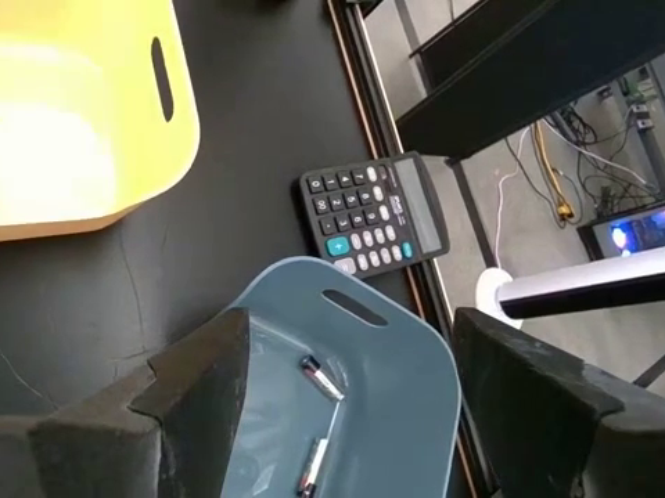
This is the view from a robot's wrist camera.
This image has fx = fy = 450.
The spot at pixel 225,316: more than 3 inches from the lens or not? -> yes
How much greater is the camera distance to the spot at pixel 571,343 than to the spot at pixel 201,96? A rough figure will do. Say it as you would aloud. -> seventy-five inches
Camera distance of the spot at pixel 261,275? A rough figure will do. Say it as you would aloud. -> eleven inches
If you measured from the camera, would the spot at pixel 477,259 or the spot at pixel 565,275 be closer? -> the spot at pixel 565,275
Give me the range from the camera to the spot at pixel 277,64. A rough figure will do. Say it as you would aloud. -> nineteen inches
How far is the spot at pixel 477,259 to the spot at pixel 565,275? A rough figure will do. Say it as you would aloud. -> fifteen inches
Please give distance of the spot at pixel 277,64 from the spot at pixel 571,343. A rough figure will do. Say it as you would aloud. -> ninety-one inches
